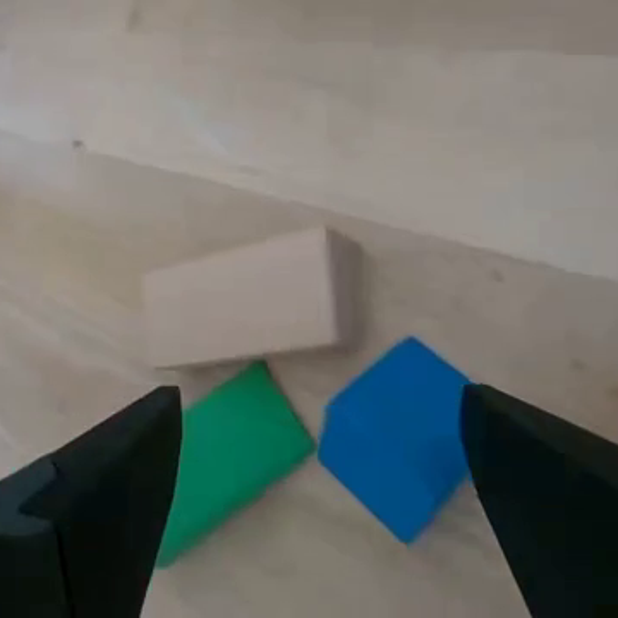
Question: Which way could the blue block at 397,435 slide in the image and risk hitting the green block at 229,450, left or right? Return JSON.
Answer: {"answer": "left"}

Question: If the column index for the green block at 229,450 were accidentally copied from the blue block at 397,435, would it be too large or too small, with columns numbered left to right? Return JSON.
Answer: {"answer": "too large"}

